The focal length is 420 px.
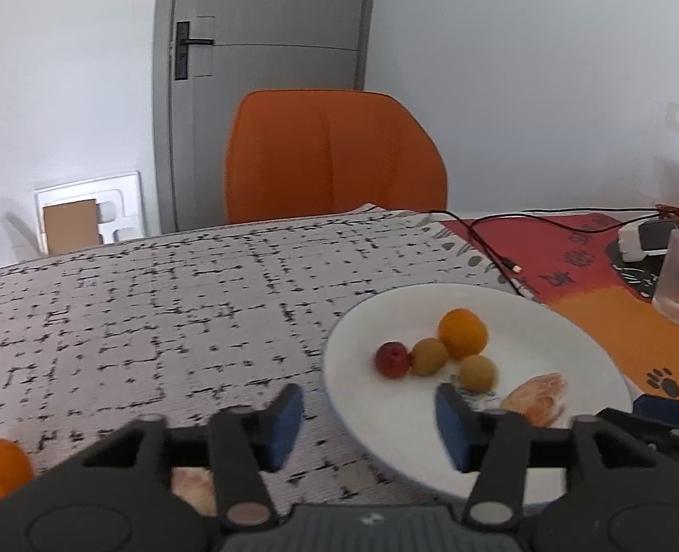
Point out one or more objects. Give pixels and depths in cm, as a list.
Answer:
- white plate [587, 352]: 26.4 cm
- orange chair [334, 157]: 81.4 cm

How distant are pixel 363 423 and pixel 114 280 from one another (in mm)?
303

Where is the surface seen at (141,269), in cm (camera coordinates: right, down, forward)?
(-20.8, -0.9, 40.0)

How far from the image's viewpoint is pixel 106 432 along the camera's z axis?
8.58 inches

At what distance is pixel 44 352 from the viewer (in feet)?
0.89

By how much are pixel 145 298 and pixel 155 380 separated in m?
0.12

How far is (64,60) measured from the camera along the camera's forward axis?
3.752 feet

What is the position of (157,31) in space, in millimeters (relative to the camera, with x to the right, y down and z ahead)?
(-697, -914, 1245)

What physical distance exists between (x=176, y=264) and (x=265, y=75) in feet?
4.46

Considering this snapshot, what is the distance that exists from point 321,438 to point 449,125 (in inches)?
47.68

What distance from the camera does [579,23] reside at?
0.70 m

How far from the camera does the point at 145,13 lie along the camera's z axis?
1197 mm

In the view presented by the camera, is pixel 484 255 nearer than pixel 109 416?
No

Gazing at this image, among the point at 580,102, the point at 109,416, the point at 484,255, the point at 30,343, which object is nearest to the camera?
the point at 109,416

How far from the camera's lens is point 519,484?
0.06 metres

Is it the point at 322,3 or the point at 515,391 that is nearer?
the point at 515,391

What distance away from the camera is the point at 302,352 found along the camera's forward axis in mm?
302

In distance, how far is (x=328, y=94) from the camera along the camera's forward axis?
80.8cm
